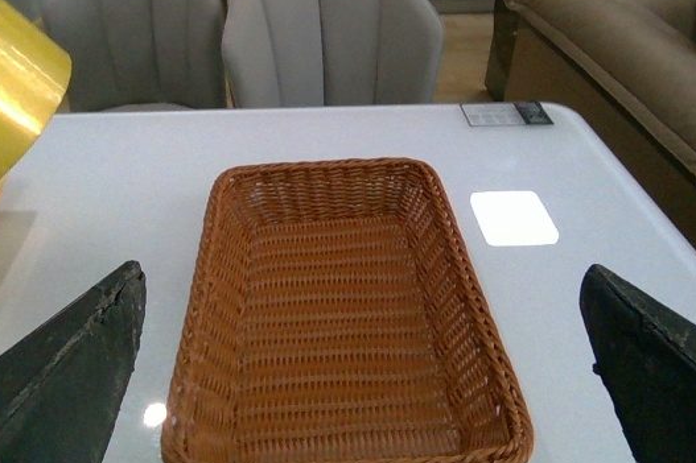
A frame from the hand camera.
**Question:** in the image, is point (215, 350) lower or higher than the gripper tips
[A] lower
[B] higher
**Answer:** A

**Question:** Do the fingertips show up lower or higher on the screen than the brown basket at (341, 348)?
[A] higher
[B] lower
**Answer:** A

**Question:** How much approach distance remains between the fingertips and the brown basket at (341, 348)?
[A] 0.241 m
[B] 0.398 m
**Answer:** A

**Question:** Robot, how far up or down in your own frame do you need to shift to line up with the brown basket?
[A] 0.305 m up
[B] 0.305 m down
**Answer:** B

